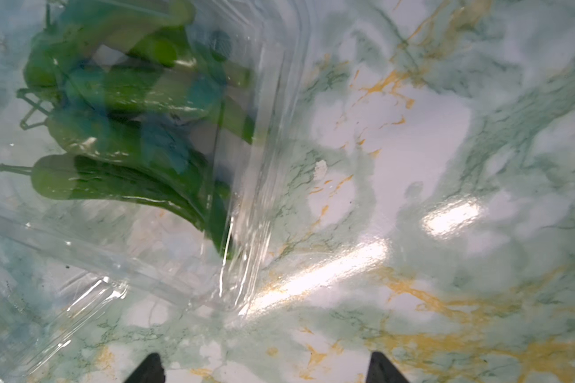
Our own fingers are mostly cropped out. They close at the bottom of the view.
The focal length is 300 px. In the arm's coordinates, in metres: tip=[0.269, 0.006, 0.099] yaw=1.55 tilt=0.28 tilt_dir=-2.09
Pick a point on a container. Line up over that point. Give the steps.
Container: pixel (153, 6)
Where the gripper would land: (293, 241)
Offset right in the image ≈ -0.076 m
Offset up in the image ≈ 0.116 m
Image right, in the arm's axes = (cos(yaw), sin(yaw)) = (cos(1.55), sin(1.55)) = (0.021, 1.000)
Image up, in the arm's axes = (-sin(yaw), cos(yaw)) = (-1.000, 0.021)
Move = offset right × image right + offset up × image up = -0.076 × (0.021, 1.000) + 0.116 × (-1.000, 0.021) = (-0.118, -0.074) m
Target = tip + move = (0.269, 0.006) + (-0.118, -0.074) = (0.151, -0.068) m
Distance to move = √((-0.118)² + (-0.074)²) = 0.139 m
Lined up to begin with (within 0.02 m)? 0.139 ≥ 0.02, so no
